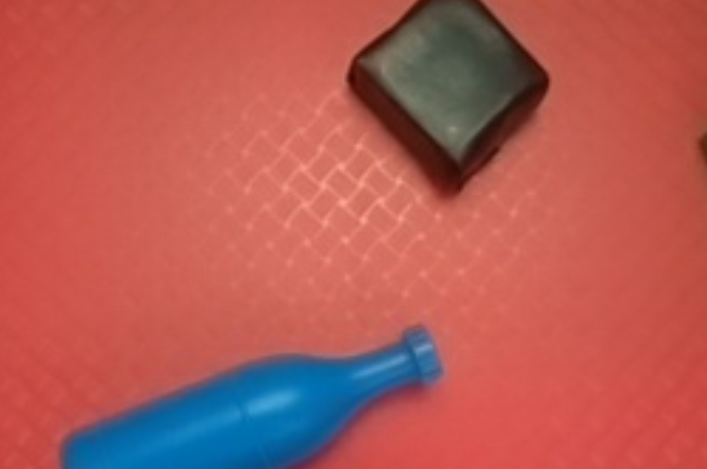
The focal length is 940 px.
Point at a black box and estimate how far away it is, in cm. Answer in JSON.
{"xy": [448, 80], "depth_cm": 28.8}
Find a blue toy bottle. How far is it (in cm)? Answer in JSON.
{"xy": [238, 436], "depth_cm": 27.1}
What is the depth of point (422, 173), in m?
0.30
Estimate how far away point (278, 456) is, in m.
0.28
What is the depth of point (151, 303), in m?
0.30
